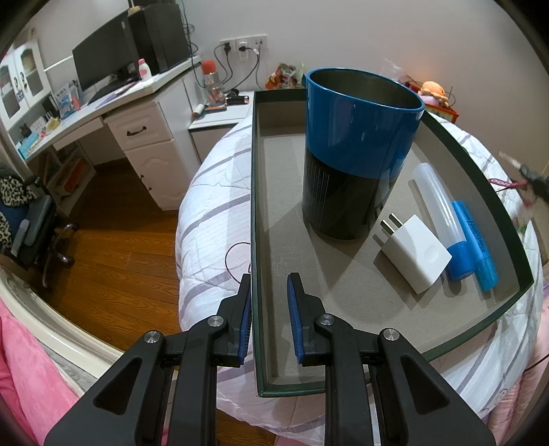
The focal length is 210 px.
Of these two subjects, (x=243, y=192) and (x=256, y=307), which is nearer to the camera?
(x=256, y=307)

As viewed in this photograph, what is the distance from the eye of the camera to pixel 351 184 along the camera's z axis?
0.11 m

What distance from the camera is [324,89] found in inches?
2.99

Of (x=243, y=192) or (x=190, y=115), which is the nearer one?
(x=243, y=192)

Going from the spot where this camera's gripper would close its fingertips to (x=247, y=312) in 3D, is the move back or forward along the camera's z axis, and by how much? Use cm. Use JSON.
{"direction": "back", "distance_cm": 4.5}

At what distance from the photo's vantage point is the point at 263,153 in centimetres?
22.7

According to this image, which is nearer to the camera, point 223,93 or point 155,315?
point 155,315

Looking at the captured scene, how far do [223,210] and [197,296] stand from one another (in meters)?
0.08

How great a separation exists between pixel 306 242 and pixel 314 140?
82 mm

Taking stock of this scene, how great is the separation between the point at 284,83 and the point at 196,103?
457mm

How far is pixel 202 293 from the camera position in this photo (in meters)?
0.15

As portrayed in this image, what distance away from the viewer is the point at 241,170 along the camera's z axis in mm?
216

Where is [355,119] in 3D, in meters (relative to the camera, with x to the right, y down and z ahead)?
(0.037, -0.045, 0.077)

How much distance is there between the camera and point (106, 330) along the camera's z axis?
74.8cm

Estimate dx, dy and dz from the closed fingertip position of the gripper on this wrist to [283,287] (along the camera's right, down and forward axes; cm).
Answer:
(1.0, 0.8, 1.3)

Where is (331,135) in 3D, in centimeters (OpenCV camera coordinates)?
(3.0, -4.3, 9.2)

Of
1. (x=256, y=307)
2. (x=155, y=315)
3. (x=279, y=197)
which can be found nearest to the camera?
(x=256, y=307)

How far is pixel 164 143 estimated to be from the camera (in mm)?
766

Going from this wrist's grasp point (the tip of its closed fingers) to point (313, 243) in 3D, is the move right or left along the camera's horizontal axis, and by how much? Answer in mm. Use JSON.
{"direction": "right", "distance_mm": 35}

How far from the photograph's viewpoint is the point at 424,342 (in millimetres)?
105

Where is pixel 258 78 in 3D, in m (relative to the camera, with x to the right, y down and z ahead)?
(-0.056, -0.811, 0.961)

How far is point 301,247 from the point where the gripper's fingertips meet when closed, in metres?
0.04

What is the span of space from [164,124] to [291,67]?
0.67 metres

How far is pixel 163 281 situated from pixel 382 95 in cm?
104.2

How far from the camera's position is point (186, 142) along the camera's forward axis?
870 millimetres

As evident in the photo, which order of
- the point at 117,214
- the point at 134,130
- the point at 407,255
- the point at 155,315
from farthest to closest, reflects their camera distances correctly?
the point at 117,214
the point at 155,315
the point at 134,130
the point at 407,255

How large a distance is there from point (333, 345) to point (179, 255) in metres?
0.16
